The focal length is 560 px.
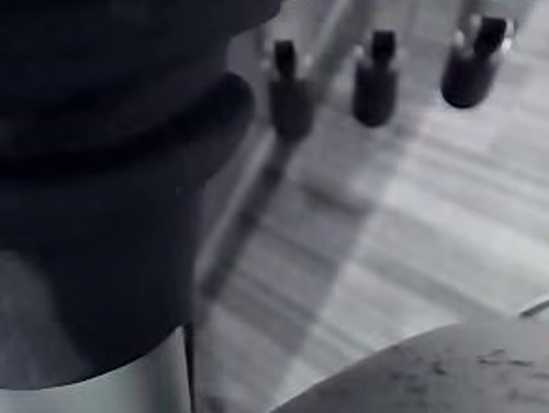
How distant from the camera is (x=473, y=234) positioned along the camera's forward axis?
578 millimetres

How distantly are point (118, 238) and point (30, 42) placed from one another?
0.081ft

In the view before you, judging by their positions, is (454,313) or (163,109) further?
(454,313)

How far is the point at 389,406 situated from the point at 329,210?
1.891 ft

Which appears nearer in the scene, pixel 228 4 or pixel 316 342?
pixel 228 4

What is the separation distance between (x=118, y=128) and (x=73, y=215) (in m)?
0.01

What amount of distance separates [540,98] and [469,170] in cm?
10.5

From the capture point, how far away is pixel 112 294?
2.89 inches

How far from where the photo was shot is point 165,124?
69 mm

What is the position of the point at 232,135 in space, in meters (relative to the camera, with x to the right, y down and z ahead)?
(-0.005, -0.009, 0.075)

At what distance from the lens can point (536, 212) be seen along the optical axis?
1.796 feet

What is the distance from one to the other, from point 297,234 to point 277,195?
6.2 centimetres

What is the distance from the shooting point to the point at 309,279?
0.67 m

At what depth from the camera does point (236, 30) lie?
0.07 meters

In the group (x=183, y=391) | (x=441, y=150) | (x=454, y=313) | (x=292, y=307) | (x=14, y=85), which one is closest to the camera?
(x=14, y=85)

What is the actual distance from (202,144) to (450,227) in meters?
0.56

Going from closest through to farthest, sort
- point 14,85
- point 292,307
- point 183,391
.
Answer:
1. point 14,85
2. point 183,391
3. point 292,307

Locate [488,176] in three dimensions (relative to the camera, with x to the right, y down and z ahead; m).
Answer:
(0.227, -0.032, 0.582)

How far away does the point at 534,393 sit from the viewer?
104 millimetres

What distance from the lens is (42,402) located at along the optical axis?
0.08 metres

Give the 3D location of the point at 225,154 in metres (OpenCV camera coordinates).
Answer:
(-0.006, -0.007, 0.075)

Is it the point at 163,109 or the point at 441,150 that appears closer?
the point at 163,109

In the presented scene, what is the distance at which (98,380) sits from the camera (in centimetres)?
8.0
